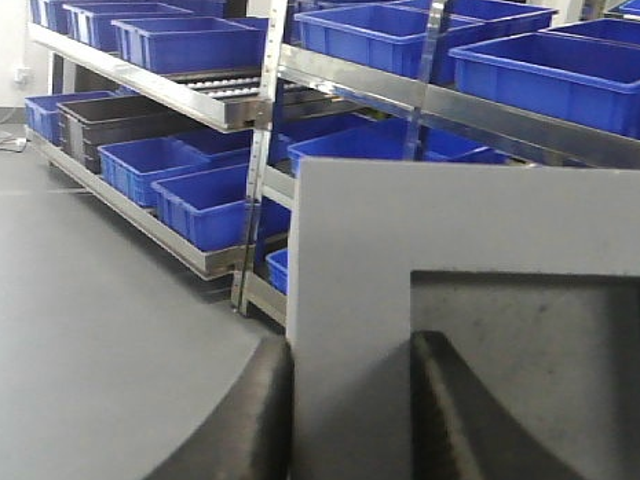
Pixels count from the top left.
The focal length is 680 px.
How far away does the spot at (x=66, y=337) sit from the point where this was shot?
86.7 inches
How far away does the spot at (x=529, y=124) sit from the point where this was shot?
58.4 inches
How far away does the spot at (x=419, y=226) sit from the point where this was shot?
5.1 inches
